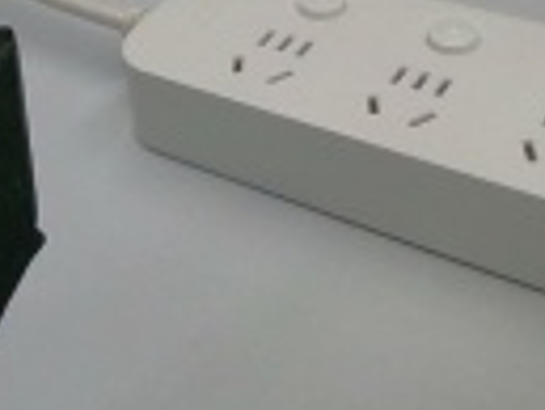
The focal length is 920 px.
Question: Find the strip. Give the pixel, then the depth in centimeters.
Answer: <420, 137>, 23.1 cm

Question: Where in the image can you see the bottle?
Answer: This photo doesn't show any bottle.

Question: Which one is farther, camera-wise: pixel <23, 319> or pixel <483, 2>? Use a full sentence.
Answer: Of pixel <23, 319> and pixel <483, 2>, the more remote from the camera is pixel <483, 2>.

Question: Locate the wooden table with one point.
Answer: There isn't a wooden table in this view.

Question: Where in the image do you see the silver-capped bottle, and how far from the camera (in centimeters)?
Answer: I don't see the silver-capped bottle anywhere in the frame.

